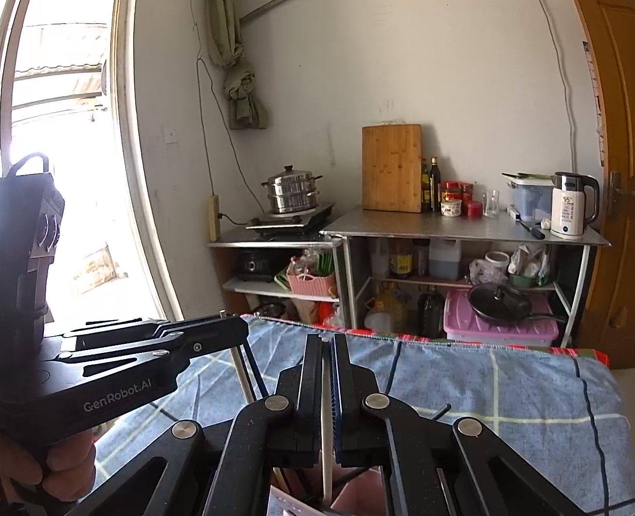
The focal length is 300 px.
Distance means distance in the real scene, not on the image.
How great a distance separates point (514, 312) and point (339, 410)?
1.236 meters

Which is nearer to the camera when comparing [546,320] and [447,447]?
[447,447]

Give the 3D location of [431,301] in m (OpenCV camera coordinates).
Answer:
(0.597, 0.223, 1.458)

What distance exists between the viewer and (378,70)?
1.274 meters

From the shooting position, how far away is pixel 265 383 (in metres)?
0.450

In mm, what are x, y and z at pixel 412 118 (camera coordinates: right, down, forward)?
(468, -698, 1304)

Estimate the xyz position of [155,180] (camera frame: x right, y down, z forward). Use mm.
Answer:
(-734, -357, 1171)

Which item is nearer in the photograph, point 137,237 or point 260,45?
point 137,237

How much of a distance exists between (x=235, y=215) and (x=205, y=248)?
27.7 centimetres

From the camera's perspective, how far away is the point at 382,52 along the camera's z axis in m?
1.226

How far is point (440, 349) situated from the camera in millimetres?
458

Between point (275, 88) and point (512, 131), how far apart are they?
1.305m

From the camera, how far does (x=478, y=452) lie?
52 mm

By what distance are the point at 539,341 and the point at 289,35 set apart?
1.990 metres

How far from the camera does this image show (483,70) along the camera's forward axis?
3.452ft

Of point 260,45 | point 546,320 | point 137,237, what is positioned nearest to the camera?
point 546,320

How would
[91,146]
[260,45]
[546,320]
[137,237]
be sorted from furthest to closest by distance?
[91,146]
[260,45]
[137,237]
[546,320]

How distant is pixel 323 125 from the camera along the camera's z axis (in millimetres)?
1504

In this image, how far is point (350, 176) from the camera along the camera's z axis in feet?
5.075

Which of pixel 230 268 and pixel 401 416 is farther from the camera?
pixel 230 268

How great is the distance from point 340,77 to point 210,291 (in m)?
1.342

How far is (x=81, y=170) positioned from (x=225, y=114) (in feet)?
7.809

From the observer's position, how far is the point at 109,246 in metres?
3.195
